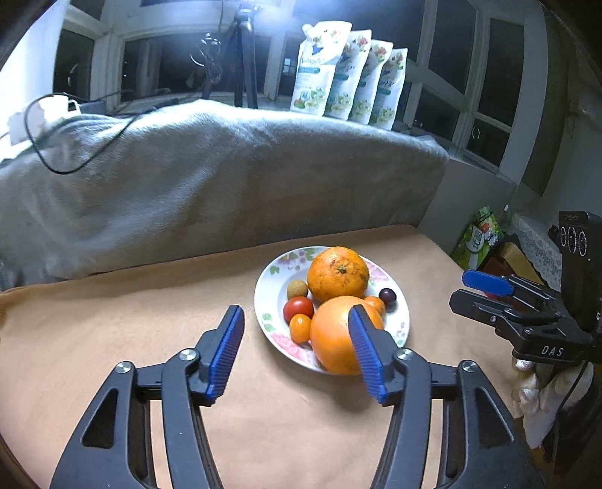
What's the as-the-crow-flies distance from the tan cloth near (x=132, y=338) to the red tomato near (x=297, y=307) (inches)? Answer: 7.4 in
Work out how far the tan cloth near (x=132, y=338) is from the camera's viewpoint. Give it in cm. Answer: 18.9 cm
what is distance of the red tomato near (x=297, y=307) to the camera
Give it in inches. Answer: 9.3 in
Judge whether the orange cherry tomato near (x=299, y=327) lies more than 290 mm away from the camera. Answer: No
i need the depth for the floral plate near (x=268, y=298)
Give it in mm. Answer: 246 mm
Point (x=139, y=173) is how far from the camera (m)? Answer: 0.188 m
